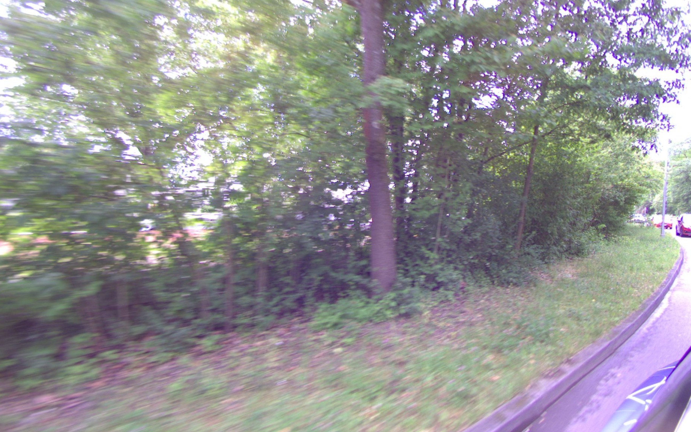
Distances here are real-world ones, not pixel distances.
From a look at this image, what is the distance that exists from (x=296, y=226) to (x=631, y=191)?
741 inches

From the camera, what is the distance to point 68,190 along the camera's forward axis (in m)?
3.51

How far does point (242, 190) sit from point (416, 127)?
2631 mm

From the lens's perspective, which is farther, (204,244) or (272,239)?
(272,239)

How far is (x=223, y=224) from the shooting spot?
14.8ft

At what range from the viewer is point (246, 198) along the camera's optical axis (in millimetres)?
5195

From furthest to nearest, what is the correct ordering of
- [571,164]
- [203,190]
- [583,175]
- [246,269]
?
1. [583,175]
2. [571,164]
3. [246,269]
4. [203,190]

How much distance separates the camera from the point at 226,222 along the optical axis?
410cm

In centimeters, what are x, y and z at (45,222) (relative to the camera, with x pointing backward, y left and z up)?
(-338, 275, -6)

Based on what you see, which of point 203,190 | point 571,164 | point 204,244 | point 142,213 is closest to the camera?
point 142,213

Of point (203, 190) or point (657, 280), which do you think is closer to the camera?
point (203, 190)

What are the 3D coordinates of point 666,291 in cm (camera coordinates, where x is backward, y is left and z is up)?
(-687, -586, -133)

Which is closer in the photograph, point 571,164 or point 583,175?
point 571,164

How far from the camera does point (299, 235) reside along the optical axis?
189 inches

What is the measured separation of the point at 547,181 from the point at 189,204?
9.45 m

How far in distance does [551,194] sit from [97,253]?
10.4m

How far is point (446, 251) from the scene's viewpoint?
21.3 ft

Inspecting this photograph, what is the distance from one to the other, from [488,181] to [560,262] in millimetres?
3885

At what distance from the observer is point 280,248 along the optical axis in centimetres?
518

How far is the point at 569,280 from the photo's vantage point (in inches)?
281

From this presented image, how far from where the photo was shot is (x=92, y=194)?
12.9ft

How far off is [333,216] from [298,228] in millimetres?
1348

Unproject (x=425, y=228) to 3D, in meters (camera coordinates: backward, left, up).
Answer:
(-6.53, -1.40, -0.21)
